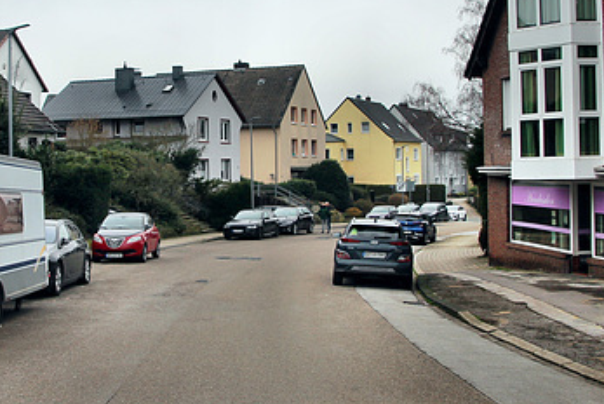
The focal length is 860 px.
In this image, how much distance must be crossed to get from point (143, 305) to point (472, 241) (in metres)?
24.6

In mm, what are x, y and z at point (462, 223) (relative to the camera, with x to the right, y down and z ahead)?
(10593, 1402, 59294)

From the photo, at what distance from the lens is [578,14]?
19.1 m

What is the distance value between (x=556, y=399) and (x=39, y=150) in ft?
86.5

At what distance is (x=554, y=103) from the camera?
64.3 ft

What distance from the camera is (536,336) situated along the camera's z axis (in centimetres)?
1228

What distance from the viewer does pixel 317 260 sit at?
2744cm

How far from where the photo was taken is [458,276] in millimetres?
21059

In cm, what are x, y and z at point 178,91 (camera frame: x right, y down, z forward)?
(-805, -720, 5548)

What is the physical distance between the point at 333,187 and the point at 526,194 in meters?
44.8

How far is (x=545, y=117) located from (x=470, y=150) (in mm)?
8692

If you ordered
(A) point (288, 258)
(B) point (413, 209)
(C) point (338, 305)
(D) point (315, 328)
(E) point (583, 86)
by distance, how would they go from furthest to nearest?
(B) point (413, 209), (A) point (288, 258), (E) point (583, 86), (C) point (338, 305), (D) point (315, 328)

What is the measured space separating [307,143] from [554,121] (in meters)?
49.7

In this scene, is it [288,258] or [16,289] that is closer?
[16,289]

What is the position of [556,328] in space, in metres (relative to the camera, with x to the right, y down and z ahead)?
(3.60, 1.79, 12.92)

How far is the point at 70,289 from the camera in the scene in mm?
18241

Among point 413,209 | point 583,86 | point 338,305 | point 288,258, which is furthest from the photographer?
point 413,209

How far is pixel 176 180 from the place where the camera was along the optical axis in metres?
42.2

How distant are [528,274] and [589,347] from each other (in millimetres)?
9900

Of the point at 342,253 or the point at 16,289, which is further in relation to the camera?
the point at 342,253

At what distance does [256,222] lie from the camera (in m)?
39.4

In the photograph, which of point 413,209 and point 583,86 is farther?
point 413,209

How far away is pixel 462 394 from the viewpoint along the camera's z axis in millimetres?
8664
